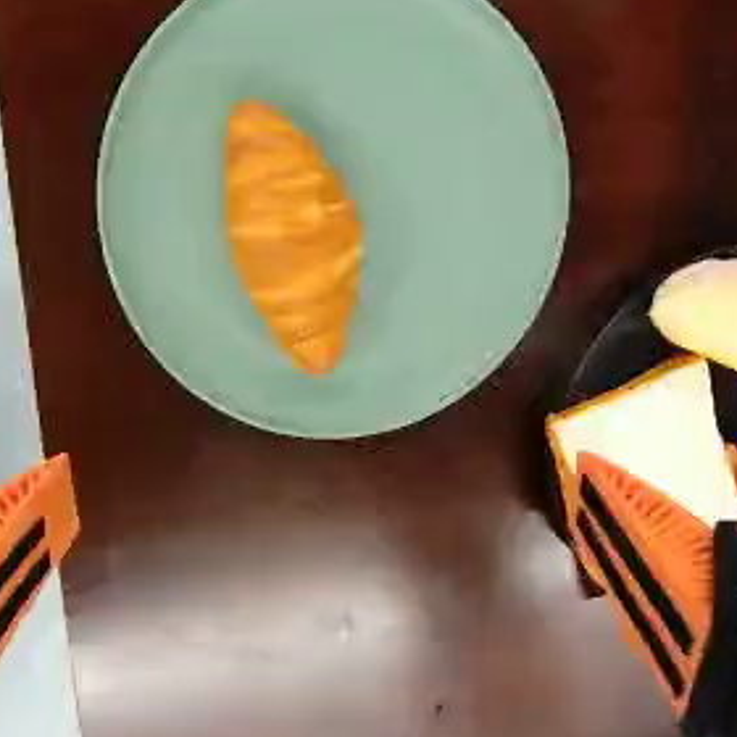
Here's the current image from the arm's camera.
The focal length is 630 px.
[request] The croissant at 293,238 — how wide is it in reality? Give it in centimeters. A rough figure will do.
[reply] ~7 cm
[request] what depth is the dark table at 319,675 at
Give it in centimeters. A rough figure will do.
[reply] ~42 cm
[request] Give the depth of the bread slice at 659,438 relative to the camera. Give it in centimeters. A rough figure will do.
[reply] ~37 cm
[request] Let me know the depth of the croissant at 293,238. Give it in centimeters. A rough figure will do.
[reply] ~30 cm
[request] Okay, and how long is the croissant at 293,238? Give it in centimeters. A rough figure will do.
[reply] ~12 cm
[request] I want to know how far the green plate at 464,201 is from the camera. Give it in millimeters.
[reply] ~345 mm
